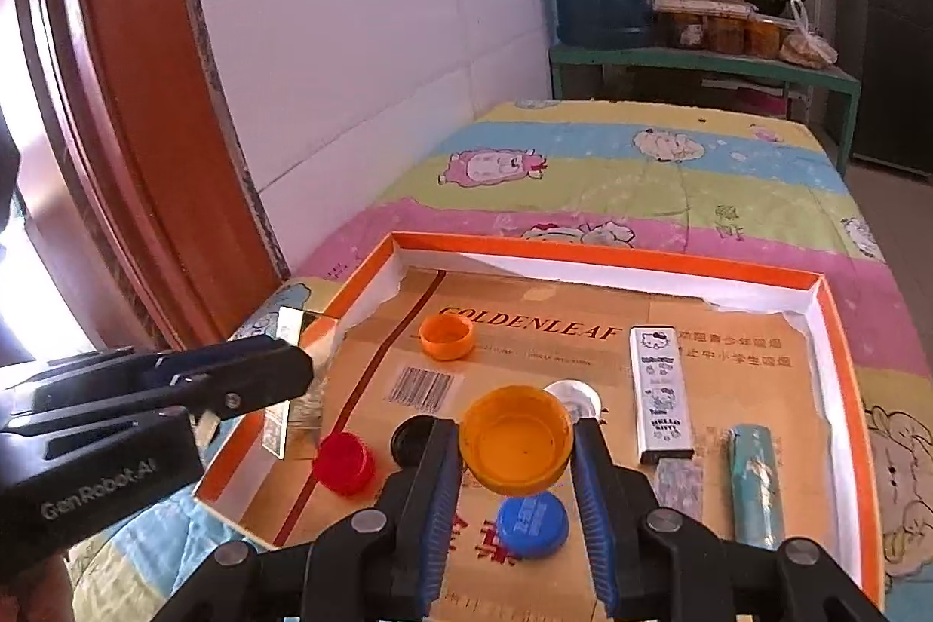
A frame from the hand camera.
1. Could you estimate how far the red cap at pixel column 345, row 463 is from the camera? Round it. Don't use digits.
eight inches
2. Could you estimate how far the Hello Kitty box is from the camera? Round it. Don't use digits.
eight inches
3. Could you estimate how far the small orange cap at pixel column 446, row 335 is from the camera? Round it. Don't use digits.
eleven inches
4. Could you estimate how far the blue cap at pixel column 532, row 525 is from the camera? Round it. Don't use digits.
seven inches
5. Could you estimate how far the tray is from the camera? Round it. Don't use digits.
eight inches
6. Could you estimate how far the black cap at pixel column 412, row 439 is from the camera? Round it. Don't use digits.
eight inches
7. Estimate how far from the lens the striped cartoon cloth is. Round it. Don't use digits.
seventeen inches
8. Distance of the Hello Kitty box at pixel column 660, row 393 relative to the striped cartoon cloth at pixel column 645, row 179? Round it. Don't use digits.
eleven inches
